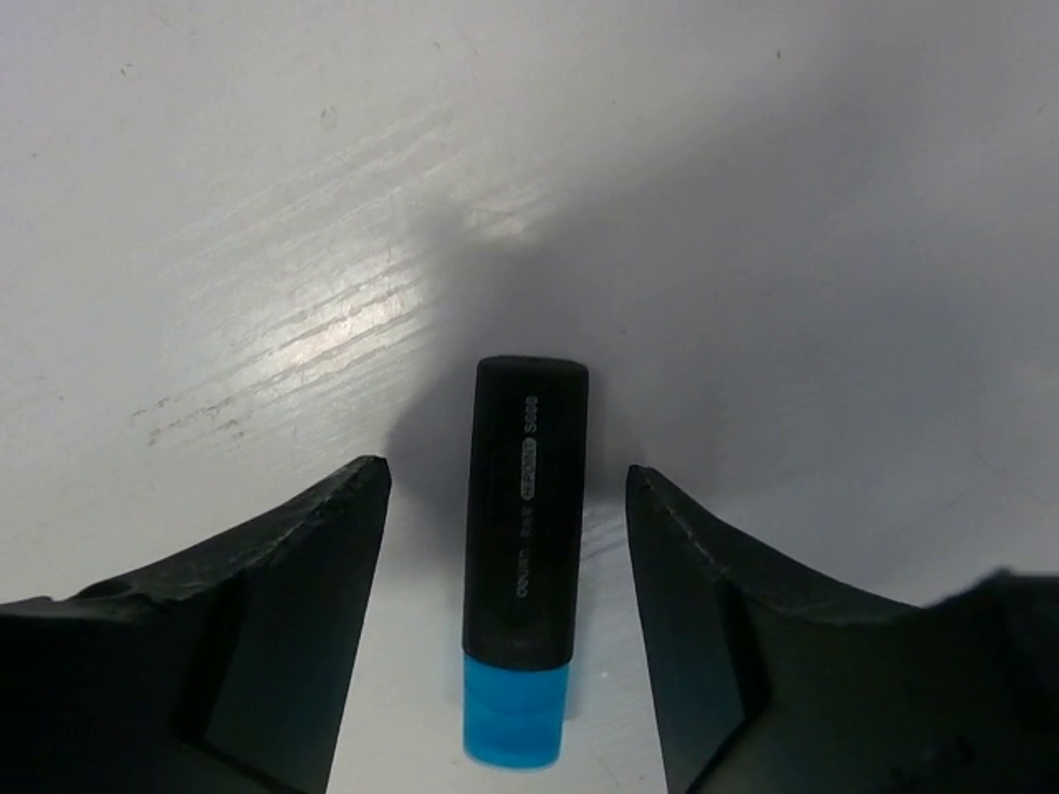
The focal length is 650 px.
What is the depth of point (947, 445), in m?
0.142
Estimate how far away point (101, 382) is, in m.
0.156
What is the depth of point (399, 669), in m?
0.176
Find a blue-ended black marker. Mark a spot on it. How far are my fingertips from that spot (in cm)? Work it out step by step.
Where the fingertips would meet: pixel (502, 475), depth ≈ 14.9 cm
Blue-ended black marker: pixel (531, 401), depth ≈ 13.5 cm
Forward = object depth − fingertip depth = 13.5 − 14.9 = -1.4 cm
Right of the fingertips ≈ 0.7 cm
Down from the fingertips ≈ -1.7 cm
Distance = √(forward² + right² + down²) = √((-1.4)² + 0.7² + (-1.7)²) = 2.3 cm
